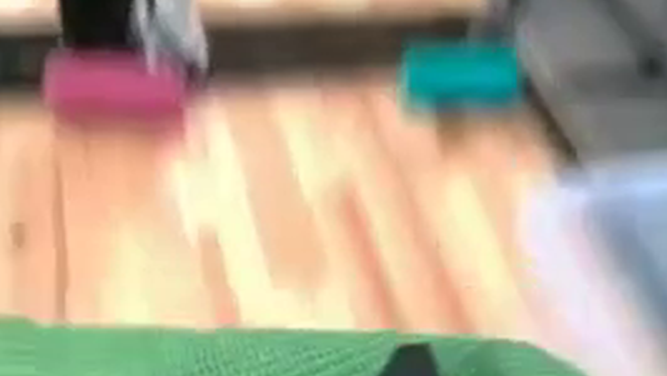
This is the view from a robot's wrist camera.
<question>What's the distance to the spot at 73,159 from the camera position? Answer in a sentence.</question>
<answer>Along the camera's viewing axis, the spot at 73,159 is 63.4 cm out.</answer>
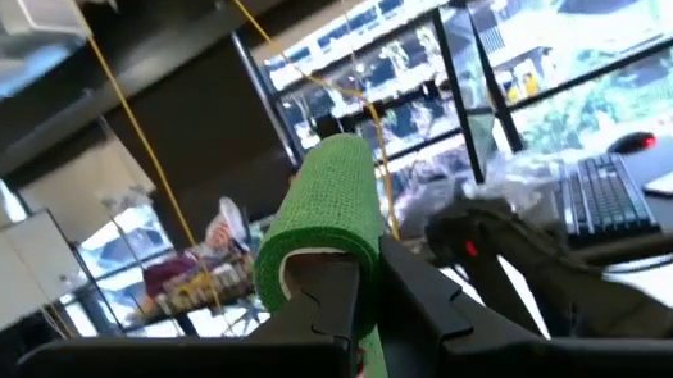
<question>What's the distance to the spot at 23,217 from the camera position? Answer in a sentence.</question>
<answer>Along the camera's viewing axis, the spot at 23,217 is 394.9 cm out.</answer>
